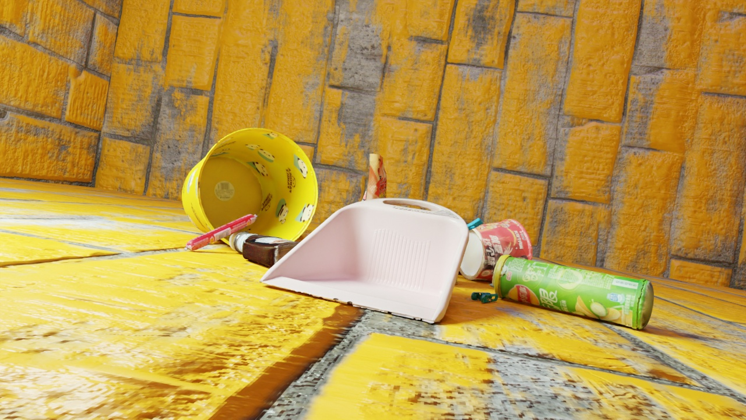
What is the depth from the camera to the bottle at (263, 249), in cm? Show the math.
Edge pixels: (229, 237), (290, 250)
Physical span parallel to the image plane ≈ 10.1 cm
Span in the image = √((290 − 229)² + (250 − 237)²) = 62 px
Focal length ≈ 530 px
Distance from the camera = focal length × physical span / span in the image = 530 × 10.1 / 62 = 86.3 cm
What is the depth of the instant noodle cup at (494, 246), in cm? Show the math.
Edge pixels: (462, 257), (532, 257)
Physical span parallel to the image plane ≈ 14.4 cm
Span in the image = 532 − 462 = 70 px
Distance from the camera = focal length × physical span / span in the image = 530 × 14.4 / 70 = 109.0 cm
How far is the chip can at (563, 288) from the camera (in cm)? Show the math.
Edge pixels: (492, 275), (652, 307)
Physical span parallel to the image plane ≈ 24.5 cm
Span in the image = √((652 − 492)² + (307 − 275)²) = 163 px
Distance from the camera = focal length × physical span / span in the image = 530 × 24.5 / 163 = 79.7 cm
